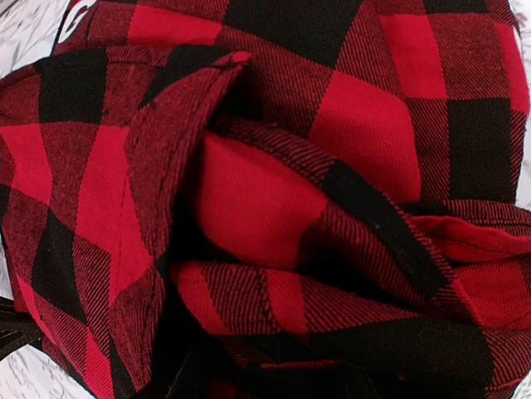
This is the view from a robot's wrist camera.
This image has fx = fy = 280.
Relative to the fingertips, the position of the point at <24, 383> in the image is lower.
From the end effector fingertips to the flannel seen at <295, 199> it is 6.2 centimetres.
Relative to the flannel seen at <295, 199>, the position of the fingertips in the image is lower.
